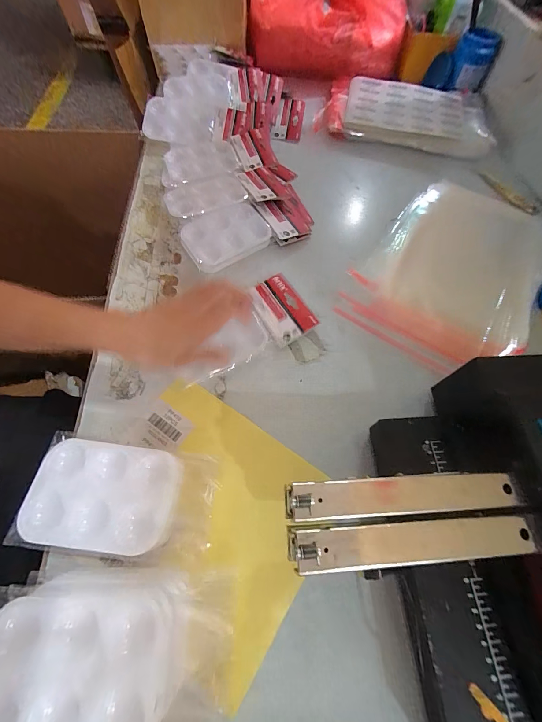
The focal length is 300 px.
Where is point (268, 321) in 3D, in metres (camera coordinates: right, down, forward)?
(-0.003, -0.054, 0.398)

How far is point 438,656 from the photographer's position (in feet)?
0.78

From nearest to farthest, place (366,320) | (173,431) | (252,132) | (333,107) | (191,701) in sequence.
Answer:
(191,701) → (173,431) → (366,320) → (252,132) → (333,107)

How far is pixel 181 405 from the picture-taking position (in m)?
0.36

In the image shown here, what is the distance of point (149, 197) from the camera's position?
0.51 m

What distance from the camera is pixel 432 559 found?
0.688ft

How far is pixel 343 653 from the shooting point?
273 millimetres

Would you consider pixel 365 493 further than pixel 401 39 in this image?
No

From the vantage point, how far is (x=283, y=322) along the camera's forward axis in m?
0.40

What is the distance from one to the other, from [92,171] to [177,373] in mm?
566

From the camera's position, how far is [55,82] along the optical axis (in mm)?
1554

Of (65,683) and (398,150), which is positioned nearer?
(65,683)

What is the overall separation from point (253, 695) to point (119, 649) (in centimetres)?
12.1

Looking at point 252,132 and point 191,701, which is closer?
point 191,701

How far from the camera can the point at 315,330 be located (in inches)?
15.86

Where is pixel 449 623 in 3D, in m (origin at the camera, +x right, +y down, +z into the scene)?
(0.144, 0.211, 0.244)

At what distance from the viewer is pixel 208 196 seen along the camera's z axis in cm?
46.1

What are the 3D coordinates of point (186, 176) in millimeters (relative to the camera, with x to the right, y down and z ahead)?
(-147, -323, 509)

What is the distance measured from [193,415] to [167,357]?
0.10 meters

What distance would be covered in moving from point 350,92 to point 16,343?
0.78 m

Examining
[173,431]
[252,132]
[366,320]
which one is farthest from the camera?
[252,132]

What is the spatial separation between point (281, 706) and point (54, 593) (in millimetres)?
203

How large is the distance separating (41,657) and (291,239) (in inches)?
19.93
